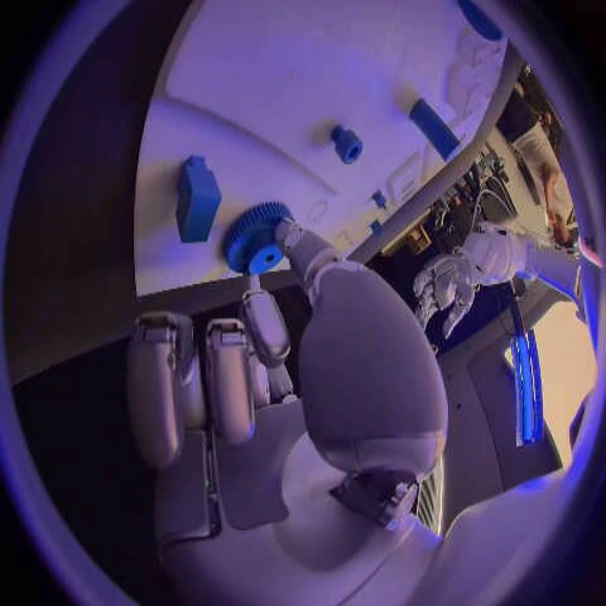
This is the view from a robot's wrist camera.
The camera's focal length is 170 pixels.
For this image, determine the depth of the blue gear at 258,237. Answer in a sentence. From the viewpoint of this photo, the blue gear at 258,237 is 11.8 centimetres away.
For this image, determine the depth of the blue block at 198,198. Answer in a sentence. From the viewpoint of this photo, the blue block at 198,198 is 5.1 centimetres away.
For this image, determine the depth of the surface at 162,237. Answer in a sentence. From the viewpoint of this photo, the surface at 162,237 is 7.6 centimetres away.
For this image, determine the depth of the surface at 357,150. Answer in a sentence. From the viewpoint of this photo, the surface at 357,150 is 7.1 centimetres away.
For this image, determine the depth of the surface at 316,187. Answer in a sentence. From the viewpoint of this photo, the surface at 316,187 is 12.0 centimetres away.
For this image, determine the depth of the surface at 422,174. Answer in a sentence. From the viewpoint of this photo, the surface at 422,174 is 19.7 centimetres away.
